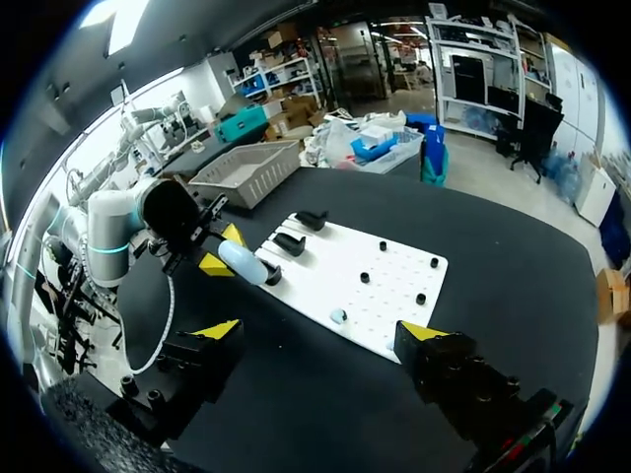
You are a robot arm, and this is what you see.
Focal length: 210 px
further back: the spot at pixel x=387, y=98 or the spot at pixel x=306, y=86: the spot at pixel x=387, y=98
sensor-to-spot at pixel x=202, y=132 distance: 2.83 m
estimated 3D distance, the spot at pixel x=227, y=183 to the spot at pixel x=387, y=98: 4.94 m
